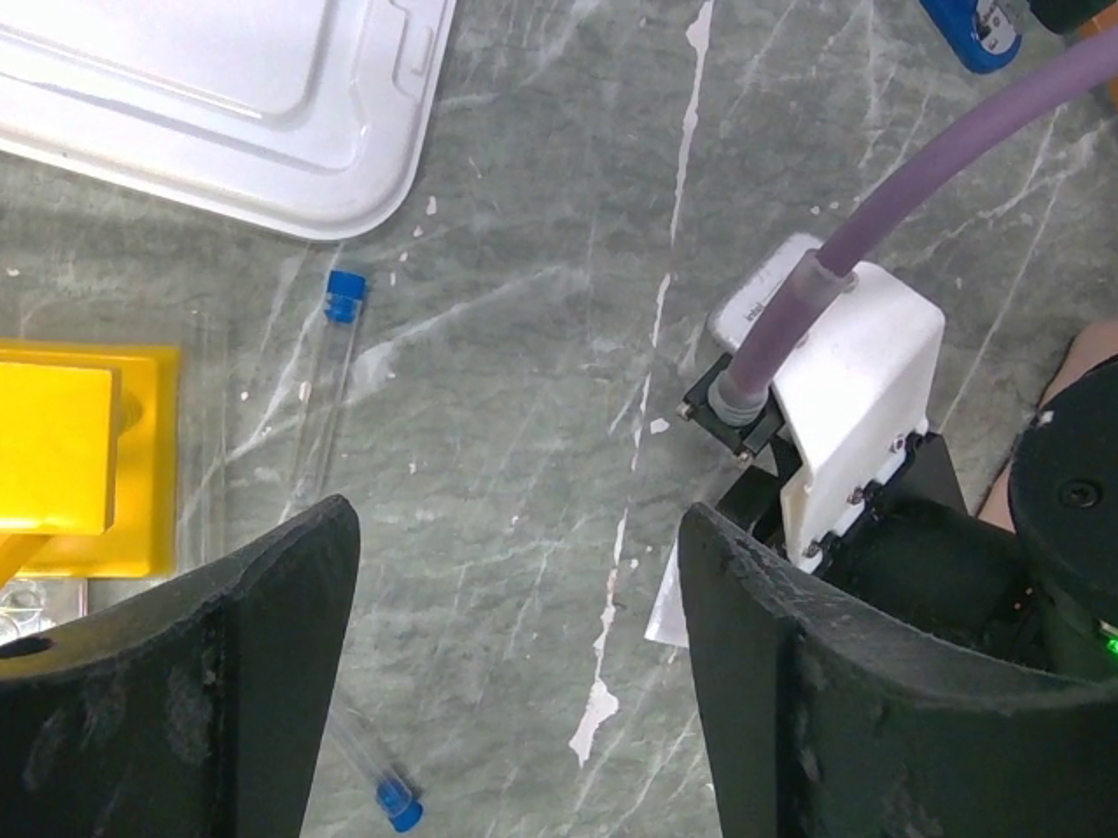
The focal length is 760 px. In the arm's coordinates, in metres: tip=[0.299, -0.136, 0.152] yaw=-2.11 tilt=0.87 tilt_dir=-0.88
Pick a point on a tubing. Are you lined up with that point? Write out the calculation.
Tubing: pixel (798, 293)
Where the gripper would land, going straight down: (389, 441)
Gap right in the picture ≈ 0.057 m
Gap up in the picture ≈ 0.045 m
Picture right, in the arm's axes = (cos(yaw), sin(yaw)) = (cos(-2.11), sin(-2.11)) = (-0.513, -0.858)
Picture up, in the arm's axes = (-sin(yaw), cos(yaw)) = (0.858, -0.513)
Move = gap right * picture right + gap up * picture up = 0.057 * (-0.513, -0.858) + 0.045 * (0.858, -0.513) = (0.009, -0.072) m
Goal = tip + move = (0.299, -0.136) + (0.009, -0.072) = (0.308, -0.208) m
Distance to move = sqrt(0.009^2 + (-0.072)^2) = 0.073 m
Lined up (within 0.02 m)? 0.073 >= 0.02, so no
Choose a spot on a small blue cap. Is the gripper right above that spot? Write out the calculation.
Small blue cap: pixel (345, 284)
Where the gripper would land, going straight down: (389, 441)
Gap right in the picture ≈ -0.018 m
Gap up in the picture ≈ 0.057 m
Picture right, in the arm's axes = (cos(yaw), sin(yaw)) = (cos(-2.11), sin(-2.11)) = (-0.513, -0.858)
Picture up, in the arm's axes = (-sin(yaw), cos(yaw)) = (0.858, -0.513)
Move = gap right * picture right + gap up * picture up = -0.018 * (-0.513, -0.858) + 0.057 * (0.858, -0.513) = (0.058, -0.014) m
Goal = tip + move = (0.299, -0.136) + (0.058, -0.014) = (0.357, -0.150) m
Distance to move = sqrt(0.058^2 + (-0.014)^2) = 0.060 m
Lined up (within 0.02 m)? 0.060 >= 0.02, so no
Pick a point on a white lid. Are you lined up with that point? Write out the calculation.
White lid: pixel (242, 105)
Where the gripper would land, going straight down: (389, 441)
Gap right in the picture ≈ -0.050 m
Gap up in the picture ≈ 0.112 m
Picture right, in the arm's axes = (cos(yaw), sin(yaw)) = (cos(-2.11), sin(-2.11)) = (-0.513, -0.858)
Picture up, in the arm's axes = (-sin(yaw), cos(yaw)) = (0.858, -0.513)
Move = gap right * picture right + gap up * picture up = -0.050 * (-0.513, -0.858) + 0.112 * (0.858, -0.513) = (0.122, -0.015) m
Goal = tip + move = (0.299, -0.136) + (0.122, -0.015) = (0.421, -0.151) m
Distance to move = sqrt(0.122^2 + (-0.015)^2) = 0.123 m
Lined up (within 0.02 m)? 0.123 >= 0.02, so no
